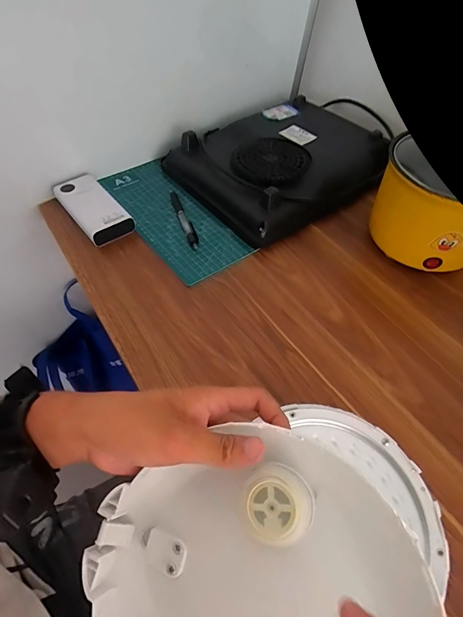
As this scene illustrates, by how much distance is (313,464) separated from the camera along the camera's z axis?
0.236m

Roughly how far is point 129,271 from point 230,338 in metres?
0.178

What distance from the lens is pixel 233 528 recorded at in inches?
10.01

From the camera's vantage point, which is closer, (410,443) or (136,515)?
(136,515)

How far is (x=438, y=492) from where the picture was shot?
33.1cm

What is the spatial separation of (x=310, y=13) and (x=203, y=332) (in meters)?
0.634

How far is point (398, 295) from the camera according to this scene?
47.1 centimetres

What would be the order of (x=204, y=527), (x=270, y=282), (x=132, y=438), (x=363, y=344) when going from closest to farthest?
(x=132, y=438), (x=204, y=527), (x=363, y=344), (x=270, y=282)

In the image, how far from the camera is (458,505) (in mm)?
324

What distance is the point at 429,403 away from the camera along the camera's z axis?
0.378m

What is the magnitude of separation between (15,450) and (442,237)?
0.492m

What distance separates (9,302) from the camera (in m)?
0.686

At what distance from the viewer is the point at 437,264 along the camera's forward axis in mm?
474

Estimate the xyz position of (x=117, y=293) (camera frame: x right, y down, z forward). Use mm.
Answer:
(-150, -20, 469)

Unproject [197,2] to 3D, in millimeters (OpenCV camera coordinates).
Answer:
(-44, -399, 465)

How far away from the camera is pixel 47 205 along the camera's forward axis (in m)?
0.584

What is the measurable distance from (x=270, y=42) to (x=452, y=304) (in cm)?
55.0

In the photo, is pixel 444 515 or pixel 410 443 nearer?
pixel 444 515

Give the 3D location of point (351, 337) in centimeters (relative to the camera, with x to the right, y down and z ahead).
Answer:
(14.4, 3.6, 43.0)

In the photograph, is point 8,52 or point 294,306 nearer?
point 8,52

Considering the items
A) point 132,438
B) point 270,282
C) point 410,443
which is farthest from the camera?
point 270,282

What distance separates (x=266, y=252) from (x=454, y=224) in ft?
0.767

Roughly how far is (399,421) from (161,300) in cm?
30.6
